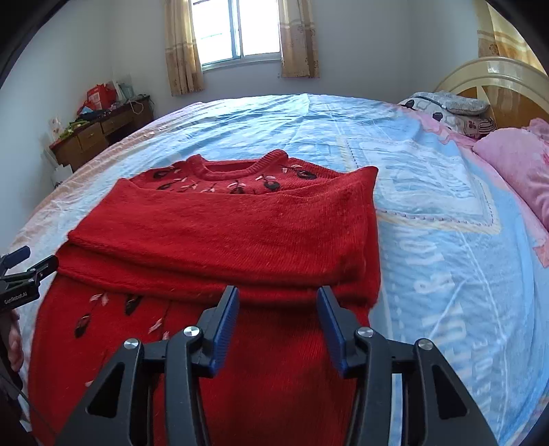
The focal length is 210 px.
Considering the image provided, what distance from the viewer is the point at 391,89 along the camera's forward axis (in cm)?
136.4

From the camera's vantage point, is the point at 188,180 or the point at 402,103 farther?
the point at 402,103

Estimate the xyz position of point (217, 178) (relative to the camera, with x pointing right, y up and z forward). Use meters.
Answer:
(-0.078, 0.078, 0.271)

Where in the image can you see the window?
(240, 29)

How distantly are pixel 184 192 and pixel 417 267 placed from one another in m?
0.265

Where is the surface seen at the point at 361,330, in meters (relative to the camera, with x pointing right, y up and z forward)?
(0.034, -0.037, 0.073)

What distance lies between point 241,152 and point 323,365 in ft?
1.116

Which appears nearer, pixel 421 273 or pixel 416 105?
pixel 421 273

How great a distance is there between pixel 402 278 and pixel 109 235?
29.3 cm

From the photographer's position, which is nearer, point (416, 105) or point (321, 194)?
point (321, 194)

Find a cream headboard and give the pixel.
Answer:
(490, 75)

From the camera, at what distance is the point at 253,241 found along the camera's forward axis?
0.536ft

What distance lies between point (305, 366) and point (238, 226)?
0.123m

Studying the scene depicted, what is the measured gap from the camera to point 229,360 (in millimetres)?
106

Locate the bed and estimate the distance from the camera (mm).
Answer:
(428,213), 202 mm

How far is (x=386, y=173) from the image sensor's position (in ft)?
0.885

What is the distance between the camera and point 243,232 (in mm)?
173

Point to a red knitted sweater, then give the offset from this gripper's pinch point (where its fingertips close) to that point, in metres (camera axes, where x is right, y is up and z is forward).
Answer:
(219, 223), offset (-0.051, 0.048, 0.056)

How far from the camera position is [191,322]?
4.89 inches

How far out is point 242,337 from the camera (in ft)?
0.383

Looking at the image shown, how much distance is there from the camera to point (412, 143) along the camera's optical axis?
0.368 m
